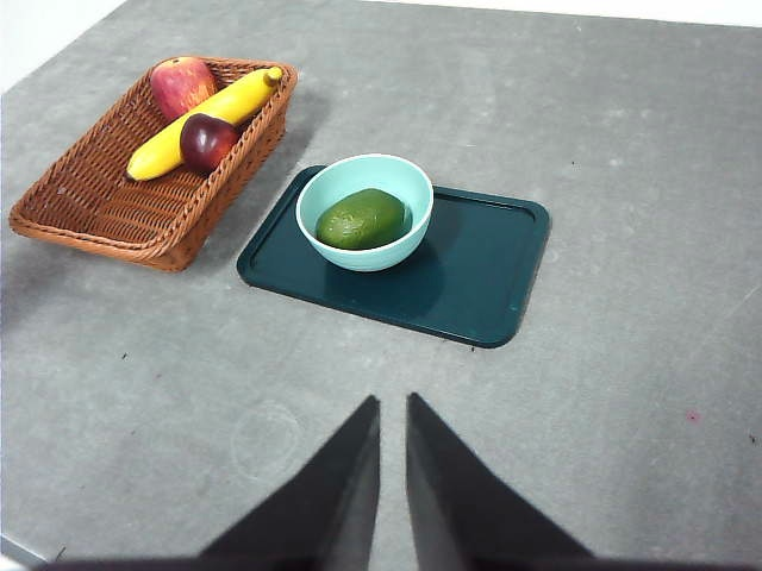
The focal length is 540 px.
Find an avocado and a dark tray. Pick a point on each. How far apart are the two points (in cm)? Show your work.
Avocado: at (366, 220), depth ≈ 45.8 cm
Dark tray: at (461, 288), depth ≈ 46.3 cm
Gap across the image ≈ 10.1 cm
Depth gap = 46.3 - 45.8 = 0.5 cm
Total distance = √(gap across the image² + depth gap²) = √(10.1² + 0.5²) = 10.1 cm
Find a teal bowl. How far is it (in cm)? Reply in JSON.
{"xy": [395, 175], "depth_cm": 49.4}
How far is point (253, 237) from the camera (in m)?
0.532
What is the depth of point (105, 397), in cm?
44.8
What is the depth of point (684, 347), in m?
0.407
